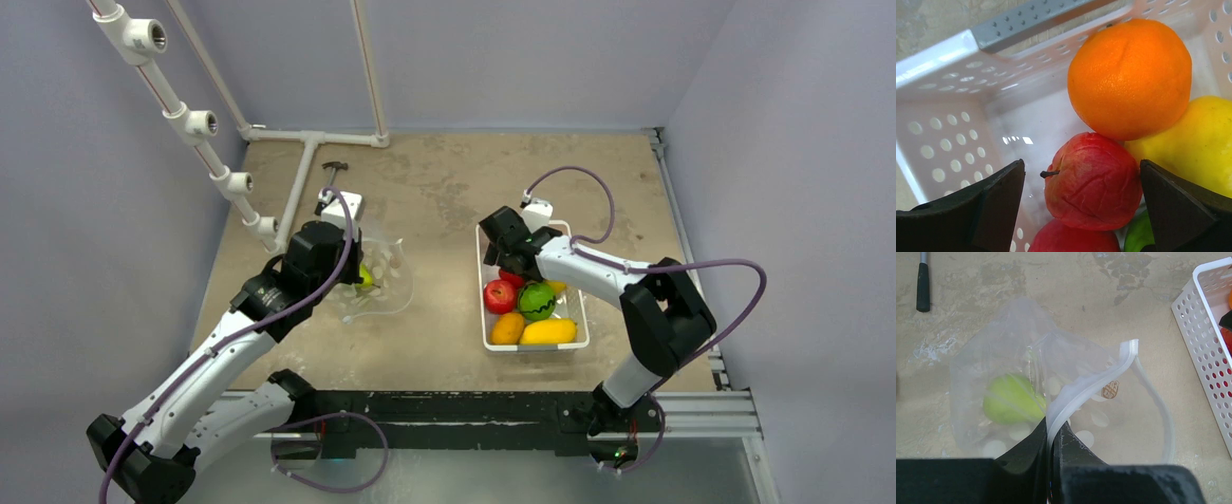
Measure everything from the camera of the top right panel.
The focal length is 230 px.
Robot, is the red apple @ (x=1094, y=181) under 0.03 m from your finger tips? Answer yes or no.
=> yes
